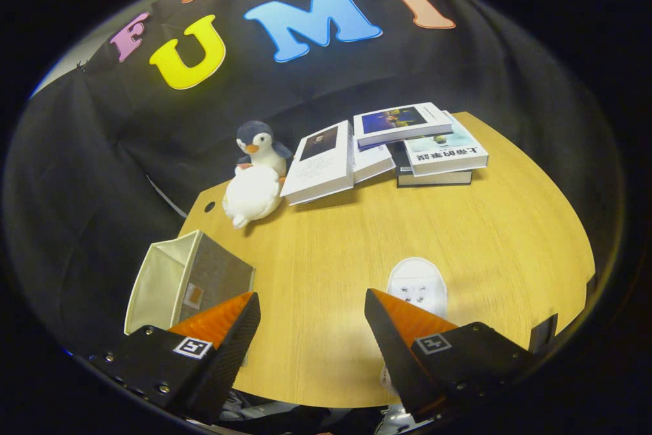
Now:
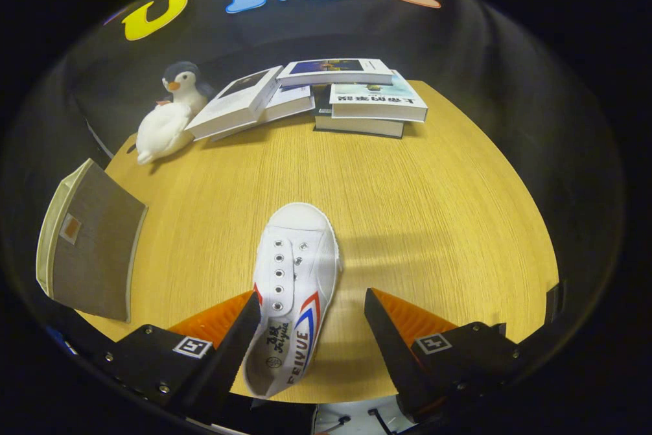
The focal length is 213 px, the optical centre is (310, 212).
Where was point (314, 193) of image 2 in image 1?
[415, 246]
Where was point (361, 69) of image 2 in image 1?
[425, 121]
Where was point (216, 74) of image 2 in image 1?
[281, 129]
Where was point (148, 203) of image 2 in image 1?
[255, 265]
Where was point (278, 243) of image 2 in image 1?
[404, 289]
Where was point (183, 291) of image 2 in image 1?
[311, 339]
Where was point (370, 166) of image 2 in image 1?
[453, 216]
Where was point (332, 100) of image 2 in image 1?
[413, 161]
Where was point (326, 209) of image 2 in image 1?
[429, 258]
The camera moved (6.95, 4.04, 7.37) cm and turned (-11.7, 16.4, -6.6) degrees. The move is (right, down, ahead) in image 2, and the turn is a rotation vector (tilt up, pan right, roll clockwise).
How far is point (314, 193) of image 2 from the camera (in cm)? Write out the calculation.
Same point in image 1: (415, 246)
Lens distortion: too large to triangulate
Depth ≈ 30.1 cm
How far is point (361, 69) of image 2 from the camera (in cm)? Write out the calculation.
Same point in image 1: (425, 121)
Lens distortion: too large to triangulate
Depth ≈ 33.9 cm
